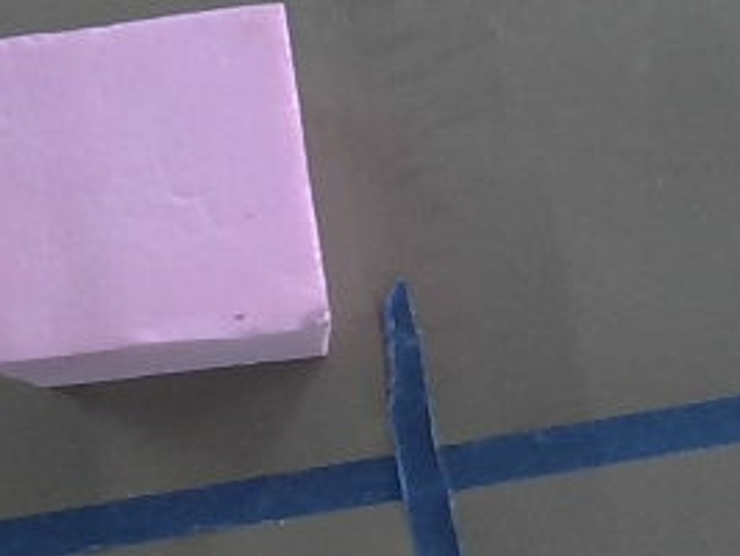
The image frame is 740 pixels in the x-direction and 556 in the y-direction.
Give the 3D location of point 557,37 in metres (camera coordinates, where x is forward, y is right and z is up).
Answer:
(0.249, 0.035, 0.045)

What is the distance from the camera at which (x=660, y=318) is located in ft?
0.812

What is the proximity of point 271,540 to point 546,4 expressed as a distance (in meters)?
0.113

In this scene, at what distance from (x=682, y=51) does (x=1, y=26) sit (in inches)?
5.06

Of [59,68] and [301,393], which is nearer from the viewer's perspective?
[59,68]

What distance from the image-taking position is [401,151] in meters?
0.245

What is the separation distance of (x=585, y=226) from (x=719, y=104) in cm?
3.4

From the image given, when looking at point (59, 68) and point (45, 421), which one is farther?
point (45, 421)

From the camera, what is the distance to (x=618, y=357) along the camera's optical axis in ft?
0.807

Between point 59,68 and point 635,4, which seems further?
point 635,4

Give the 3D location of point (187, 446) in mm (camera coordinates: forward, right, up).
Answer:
(236, -33, -31)

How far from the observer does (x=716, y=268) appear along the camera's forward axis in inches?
9.82

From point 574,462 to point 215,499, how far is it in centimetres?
6.6

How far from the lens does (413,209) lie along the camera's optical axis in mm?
244

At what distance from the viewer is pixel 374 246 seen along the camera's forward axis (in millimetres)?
243

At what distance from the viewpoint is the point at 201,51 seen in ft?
0.640

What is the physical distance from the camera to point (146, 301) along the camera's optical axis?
192mm

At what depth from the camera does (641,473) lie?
0.244 meters

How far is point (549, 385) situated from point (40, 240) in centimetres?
10.1

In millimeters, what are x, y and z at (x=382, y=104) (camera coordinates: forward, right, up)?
(245, 2, 33)

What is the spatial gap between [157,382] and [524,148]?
0.266 ft
